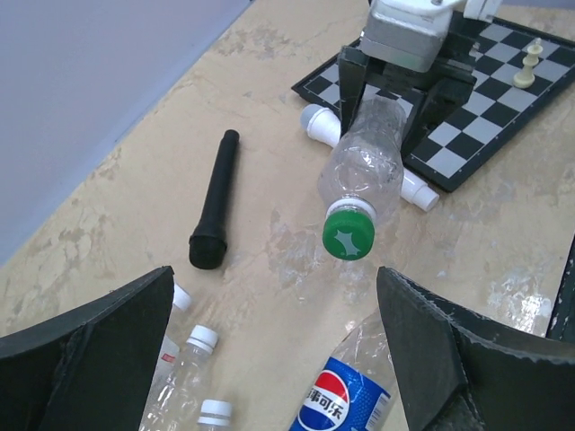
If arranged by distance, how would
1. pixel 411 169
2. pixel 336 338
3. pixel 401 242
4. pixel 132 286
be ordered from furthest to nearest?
1. pixel 411 169
2. pixel 401 242
3. pixel 336 338
4. pixel 132 286

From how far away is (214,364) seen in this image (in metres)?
0.398

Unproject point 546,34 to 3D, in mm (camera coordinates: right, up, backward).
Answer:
(379, 275, -518)

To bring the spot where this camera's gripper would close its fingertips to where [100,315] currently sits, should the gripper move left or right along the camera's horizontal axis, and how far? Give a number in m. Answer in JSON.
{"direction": "left", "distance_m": 0.043}

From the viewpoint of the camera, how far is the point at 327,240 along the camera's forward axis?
0.207 m

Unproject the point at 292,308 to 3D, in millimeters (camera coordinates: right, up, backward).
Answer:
(-1, -106, -411)

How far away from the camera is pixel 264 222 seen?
483 millimetres

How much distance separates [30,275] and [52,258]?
39 millimetres

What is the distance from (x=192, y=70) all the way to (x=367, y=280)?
569 mm

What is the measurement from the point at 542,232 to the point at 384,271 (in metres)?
0.351

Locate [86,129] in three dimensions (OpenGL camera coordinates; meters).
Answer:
(-0.373, 0.160, -0.626)

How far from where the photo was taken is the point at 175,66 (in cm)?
72.8

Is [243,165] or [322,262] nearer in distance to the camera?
[322,262]

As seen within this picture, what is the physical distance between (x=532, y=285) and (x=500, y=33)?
407mm

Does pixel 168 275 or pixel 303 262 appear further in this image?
pixel 303 262

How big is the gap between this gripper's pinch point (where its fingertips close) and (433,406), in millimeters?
77

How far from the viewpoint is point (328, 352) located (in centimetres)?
37.7

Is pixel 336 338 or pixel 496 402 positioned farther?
pixel 336 338

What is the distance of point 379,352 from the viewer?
357mm

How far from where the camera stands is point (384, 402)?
0.315 metres

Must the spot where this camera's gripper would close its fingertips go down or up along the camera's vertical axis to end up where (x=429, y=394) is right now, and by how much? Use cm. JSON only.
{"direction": "down", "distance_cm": 2.4}

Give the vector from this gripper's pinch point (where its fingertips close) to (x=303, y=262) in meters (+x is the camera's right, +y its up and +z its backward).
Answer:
(0.021, -0.031, -0.291)

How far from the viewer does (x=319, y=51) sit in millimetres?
653

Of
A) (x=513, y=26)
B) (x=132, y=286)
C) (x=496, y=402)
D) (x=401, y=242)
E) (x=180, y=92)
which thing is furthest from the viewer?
(x=180, y=92)

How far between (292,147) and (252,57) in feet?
0.893

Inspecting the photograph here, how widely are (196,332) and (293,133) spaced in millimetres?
331

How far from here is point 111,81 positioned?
24.97 inches
